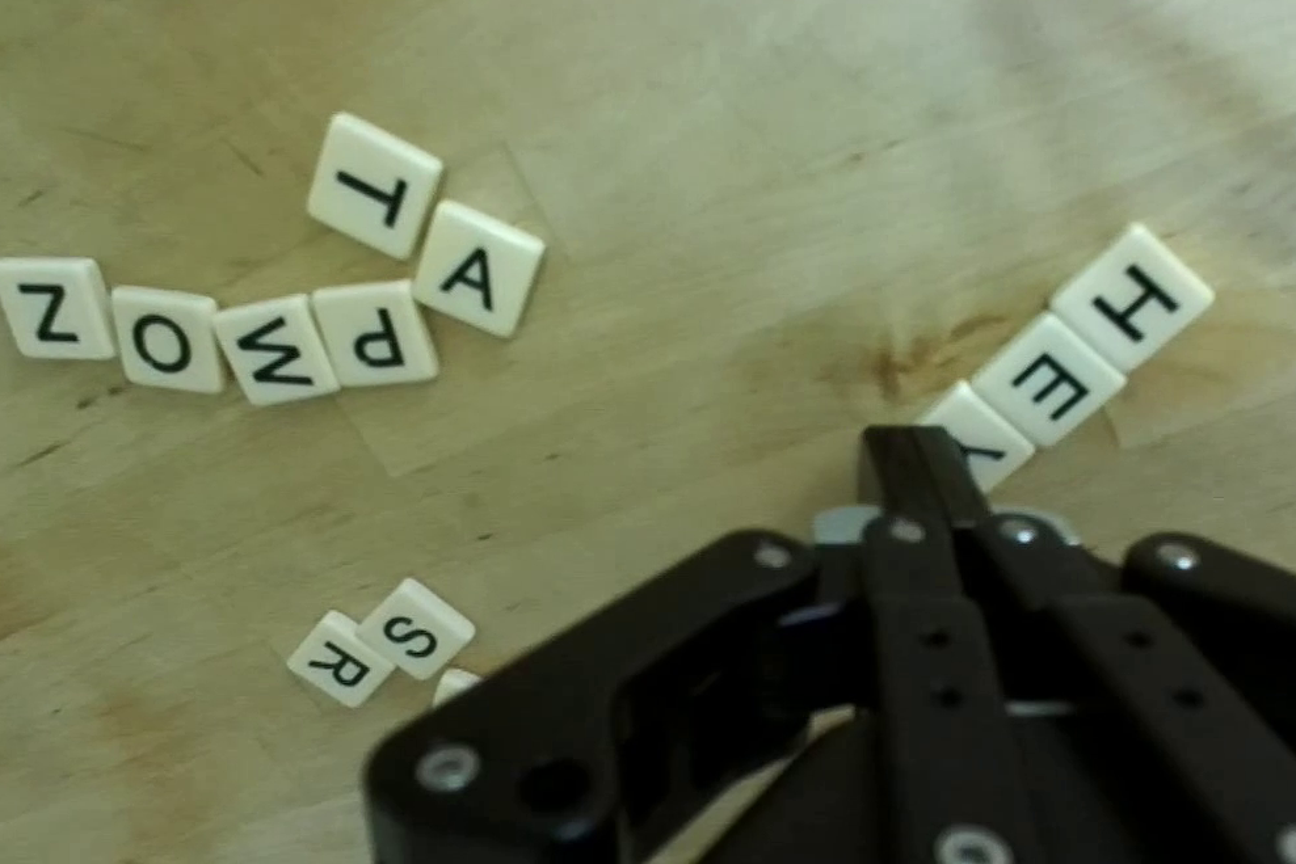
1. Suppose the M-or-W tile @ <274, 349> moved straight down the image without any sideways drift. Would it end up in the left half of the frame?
yes
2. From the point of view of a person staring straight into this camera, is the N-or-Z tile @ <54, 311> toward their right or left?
right
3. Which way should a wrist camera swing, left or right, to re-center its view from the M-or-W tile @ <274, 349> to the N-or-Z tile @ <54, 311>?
left
